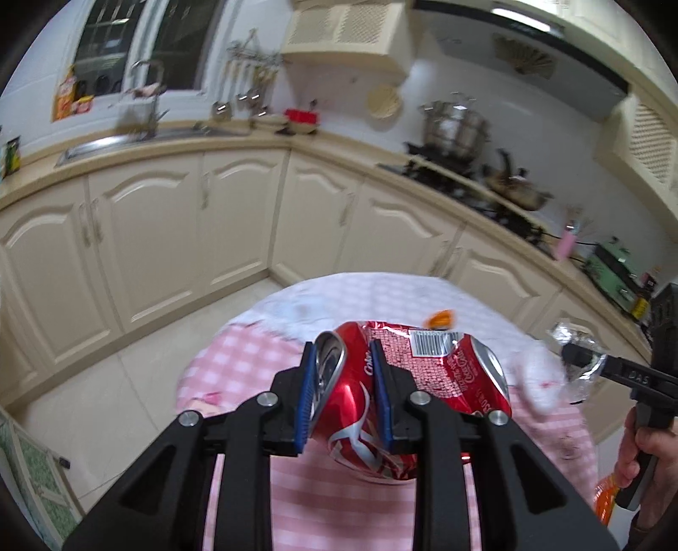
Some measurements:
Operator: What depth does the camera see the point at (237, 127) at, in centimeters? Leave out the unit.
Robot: 118.5
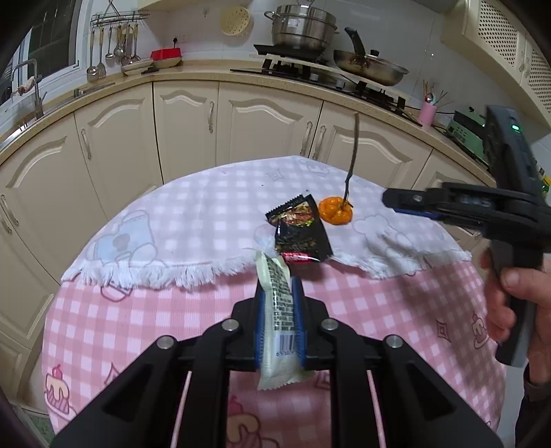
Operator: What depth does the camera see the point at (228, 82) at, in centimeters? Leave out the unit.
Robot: 63.8
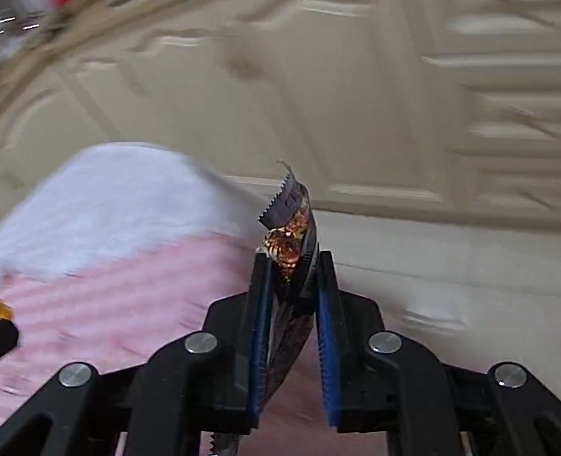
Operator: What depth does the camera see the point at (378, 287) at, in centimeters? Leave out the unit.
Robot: 103.1
